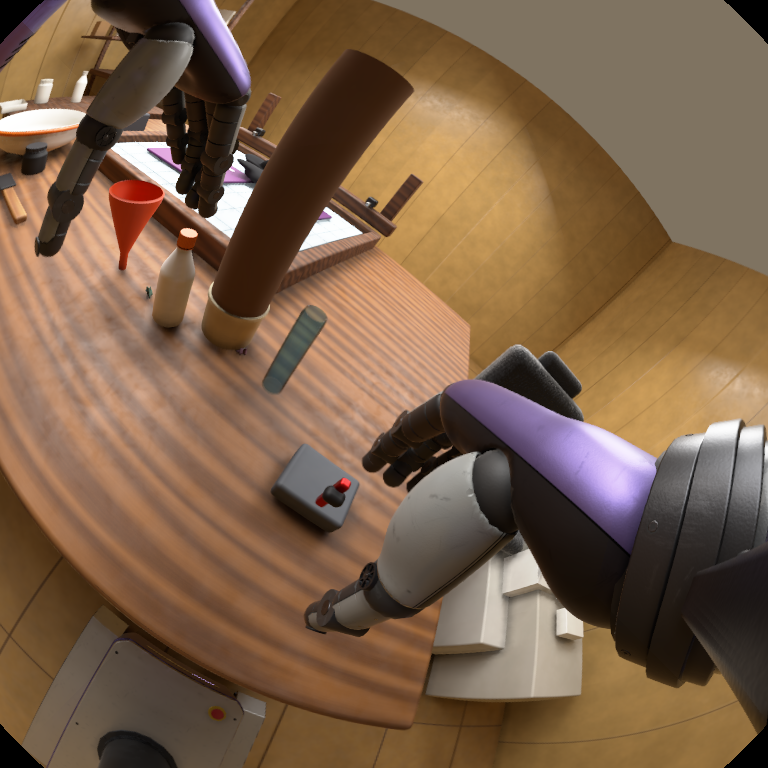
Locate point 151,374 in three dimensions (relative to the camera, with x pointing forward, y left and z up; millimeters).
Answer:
(413, 387, 16)

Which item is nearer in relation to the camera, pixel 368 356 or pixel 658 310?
pixel 368 356

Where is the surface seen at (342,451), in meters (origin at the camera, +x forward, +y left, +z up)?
(0.580, 0.080, -0.129)

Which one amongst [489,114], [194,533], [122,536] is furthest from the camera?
[489,114]

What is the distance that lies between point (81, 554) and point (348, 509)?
0.401 metres

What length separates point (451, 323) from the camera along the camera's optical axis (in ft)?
4.761

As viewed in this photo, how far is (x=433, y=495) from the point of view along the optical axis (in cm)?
12.5

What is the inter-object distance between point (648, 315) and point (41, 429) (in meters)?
3.465

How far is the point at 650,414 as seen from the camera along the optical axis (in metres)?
1.559

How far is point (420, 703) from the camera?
826 mm

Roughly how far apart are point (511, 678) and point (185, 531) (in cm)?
119.4

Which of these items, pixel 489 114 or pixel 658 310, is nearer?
pixel 658 310

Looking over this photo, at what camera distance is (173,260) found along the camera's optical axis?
0.400 metres

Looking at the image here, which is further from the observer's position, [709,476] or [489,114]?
[489,114]

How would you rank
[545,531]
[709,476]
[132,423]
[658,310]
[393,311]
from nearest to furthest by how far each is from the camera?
[709,476] → [545,531] → [132,423] → [393,311] → [658,310]

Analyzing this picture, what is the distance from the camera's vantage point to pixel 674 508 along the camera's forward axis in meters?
0.050

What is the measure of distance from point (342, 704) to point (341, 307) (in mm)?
944

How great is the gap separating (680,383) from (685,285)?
43.91 inches

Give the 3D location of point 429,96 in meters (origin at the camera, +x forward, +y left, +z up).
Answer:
(2.091, -0.449, 2.838)

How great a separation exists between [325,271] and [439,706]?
6.313 feet

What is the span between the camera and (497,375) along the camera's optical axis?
1.257 meters

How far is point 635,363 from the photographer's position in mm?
1939

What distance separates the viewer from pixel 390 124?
2350 millimetres
